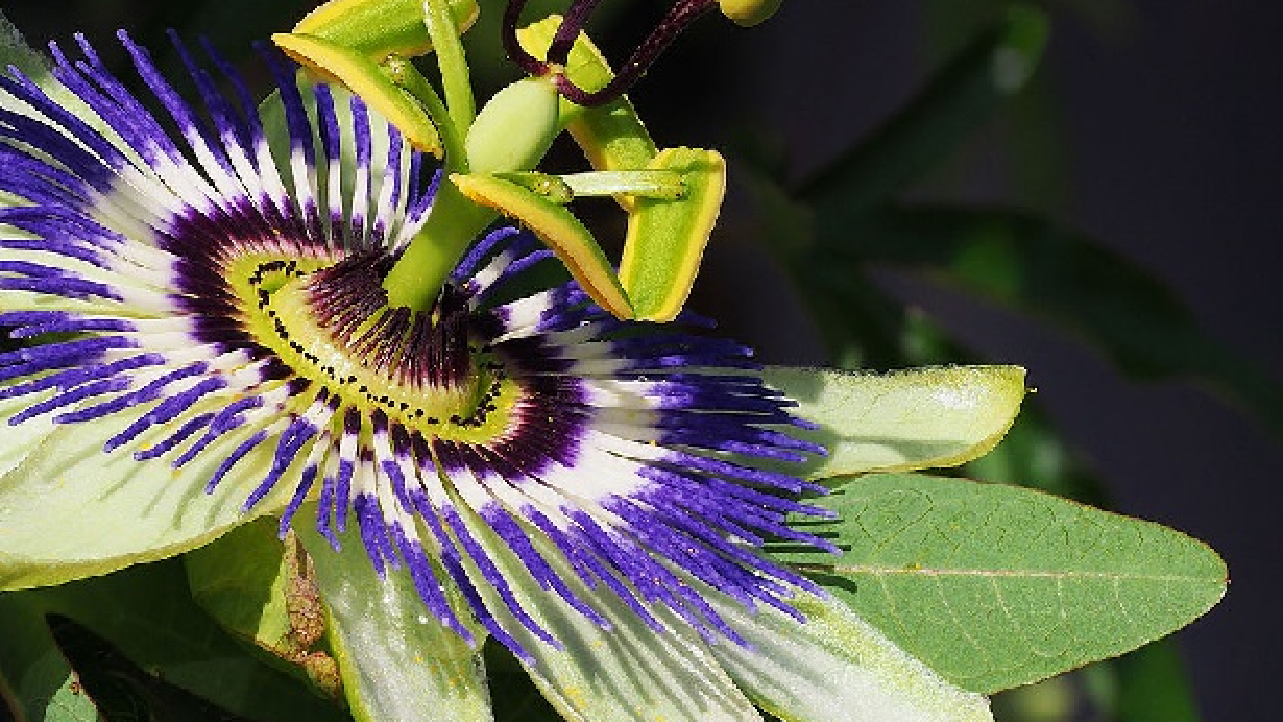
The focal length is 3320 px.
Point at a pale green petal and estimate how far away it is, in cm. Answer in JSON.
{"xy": [69, 516], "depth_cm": 17.4}
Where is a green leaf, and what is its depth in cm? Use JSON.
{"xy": [1006, 574], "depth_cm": 19.6}
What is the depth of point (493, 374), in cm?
21.0
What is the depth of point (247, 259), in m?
0.208
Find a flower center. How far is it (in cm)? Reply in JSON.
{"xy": [376, 343], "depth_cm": 20.1}
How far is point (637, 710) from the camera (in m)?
0.182
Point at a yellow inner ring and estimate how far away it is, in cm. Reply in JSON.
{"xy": [357, 378], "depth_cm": 20.0}
